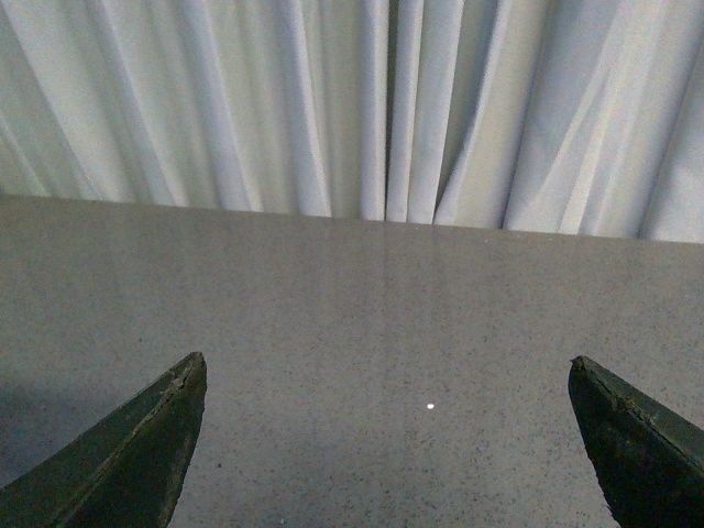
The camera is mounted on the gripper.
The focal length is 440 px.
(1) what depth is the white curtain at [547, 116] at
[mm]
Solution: approximately 522 mm
